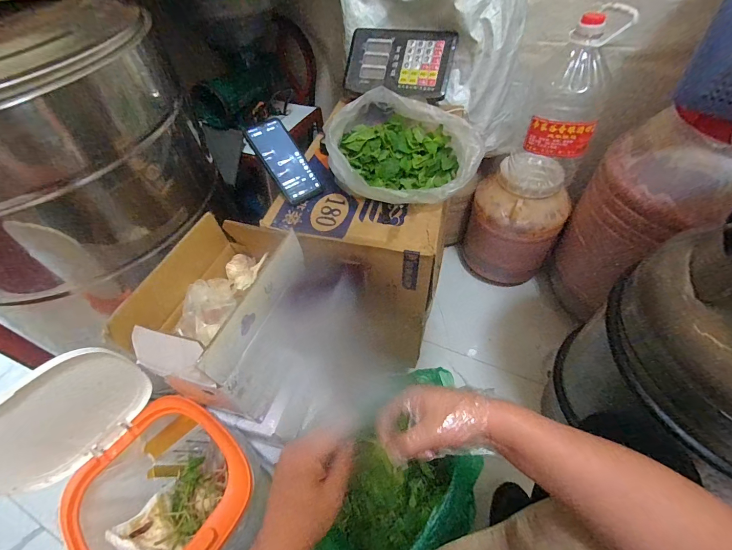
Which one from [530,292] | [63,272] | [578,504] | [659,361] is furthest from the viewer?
[530,292]

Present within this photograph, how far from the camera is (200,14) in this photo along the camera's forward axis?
2.328ft

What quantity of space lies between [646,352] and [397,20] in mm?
780

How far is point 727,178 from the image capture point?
58.6 cm

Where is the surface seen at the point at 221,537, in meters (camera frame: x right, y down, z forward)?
(-0.196, 0.357, 0.470)

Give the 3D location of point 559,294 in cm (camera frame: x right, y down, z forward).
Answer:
(57.9, 5.7, 104.8)

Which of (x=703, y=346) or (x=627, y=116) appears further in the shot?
(x=627, y=116)

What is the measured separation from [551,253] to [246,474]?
3.137ft

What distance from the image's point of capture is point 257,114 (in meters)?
0.921

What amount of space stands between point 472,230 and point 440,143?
1.653ft

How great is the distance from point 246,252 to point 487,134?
65.2 cm

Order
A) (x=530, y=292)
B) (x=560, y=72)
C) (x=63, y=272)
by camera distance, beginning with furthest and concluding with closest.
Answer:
(x=530, y=292) → (x=560, y=72) → (x=63, y=272)

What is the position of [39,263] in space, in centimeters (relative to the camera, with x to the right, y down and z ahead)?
(-49.8, -1.8, 52.1)

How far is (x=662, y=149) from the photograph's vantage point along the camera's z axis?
2.195 ft

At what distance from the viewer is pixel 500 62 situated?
772 mm

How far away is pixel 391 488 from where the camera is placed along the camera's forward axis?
0.736m

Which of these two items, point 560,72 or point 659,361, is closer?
point 659,361

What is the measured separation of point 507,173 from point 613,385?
553 mm

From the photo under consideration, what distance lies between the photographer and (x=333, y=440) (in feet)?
1.236

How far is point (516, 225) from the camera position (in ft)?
3.023

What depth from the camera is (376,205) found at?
62.6 centimetres

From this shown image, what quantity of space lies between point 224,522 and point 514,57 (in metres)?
1.048

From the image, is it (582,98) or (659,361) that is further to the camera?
(582,98)
